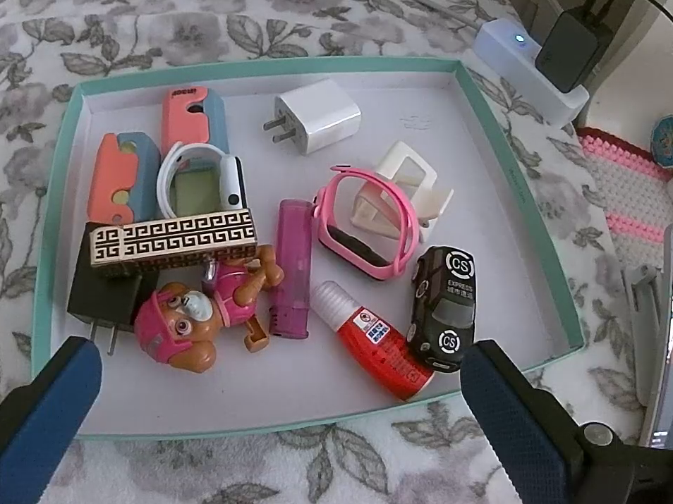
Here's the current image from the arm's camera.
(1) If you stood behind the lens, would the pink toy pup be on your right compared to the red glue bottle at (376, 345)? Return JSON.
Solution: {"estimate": "no"}
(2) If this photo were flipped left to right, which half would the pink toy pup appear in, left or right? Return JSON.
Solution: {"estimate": "right"}
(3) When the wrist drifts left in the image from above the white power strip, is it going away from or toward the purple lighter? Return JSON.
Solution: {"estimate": "toward"}
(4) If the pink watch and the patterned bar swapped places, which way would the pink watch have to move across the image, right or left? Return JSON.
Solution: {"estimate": "left"}
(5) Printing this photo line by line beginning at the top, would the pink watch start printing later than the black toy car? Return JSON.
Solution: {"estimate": "no"}
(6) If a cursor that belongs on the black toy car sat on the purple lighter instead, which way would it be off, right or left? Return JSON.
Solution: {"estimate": "left"}
